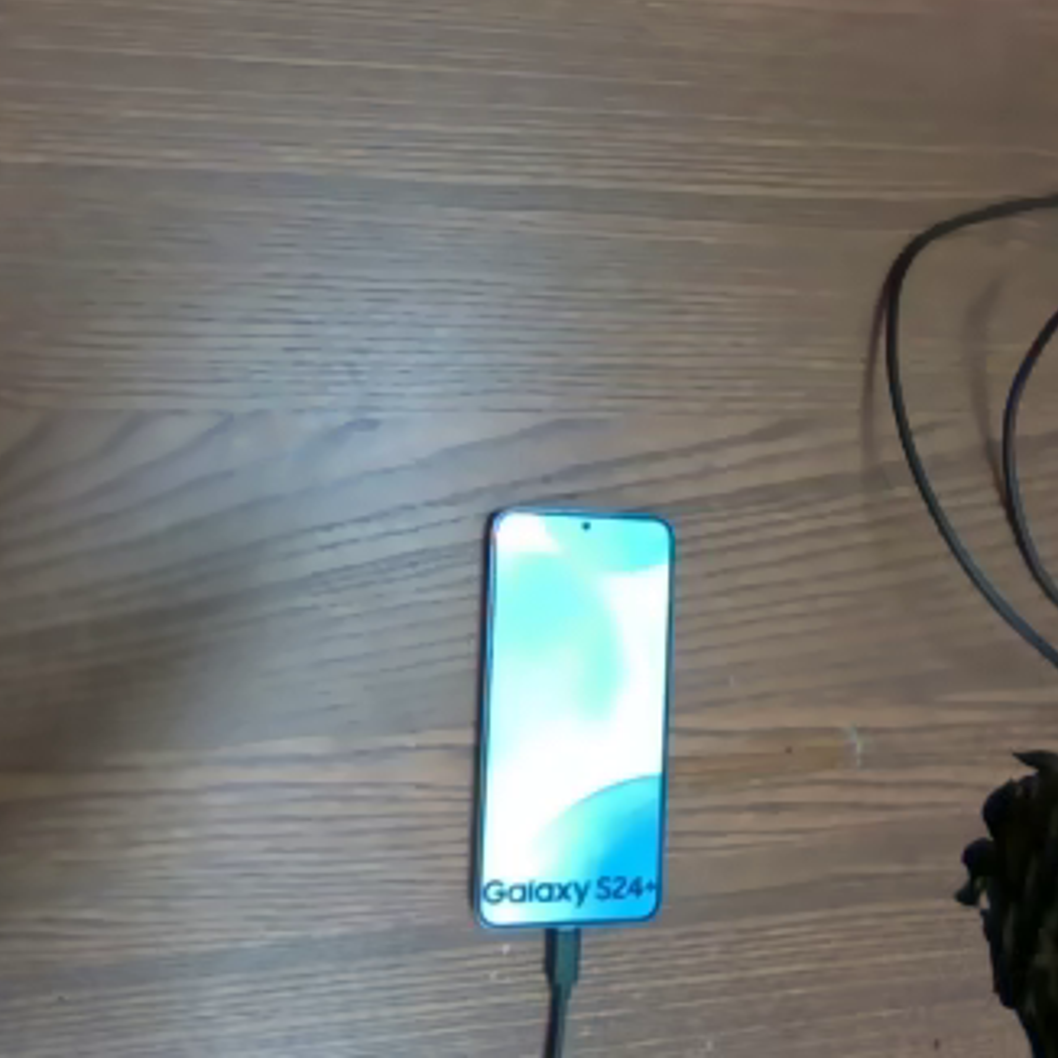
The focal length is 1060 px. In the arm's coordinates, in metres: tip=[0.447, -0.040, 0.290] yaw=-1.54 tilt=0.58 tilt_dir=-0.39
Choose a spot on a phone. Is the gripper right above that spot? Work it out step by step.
Phone: at (579, 566)
Where the gripper would land: (200, 617)
Offset right in the picture ≈ 0.143 m
Offset up in the picture ≈ 0.020 m
Picture right, in the arm's axes = (cos(yaw), sin(yaw)) = (cos(-1.54), sin(-1.54)) = (0.031, -1.000)
Picture up, in the arm's axes = (-sin(yaw), cos(yaw)) = (1.000, 0.031)
Move = offset right × picture right + offset up × picture up = 0.143 × (0.031, -1.000) + 0.020 × (1.000, 0.031) = (0.024, -0.142) m
Goal = tip + move = (0.447, -0.040) + (0.024, -0.142) = (0.471, -0.182) m
Distance to move = √(0.024² + (-0.142)²) = 0.144 m
Lined up (within 0.02 m)? 0.144 ≥ 0.02, so no
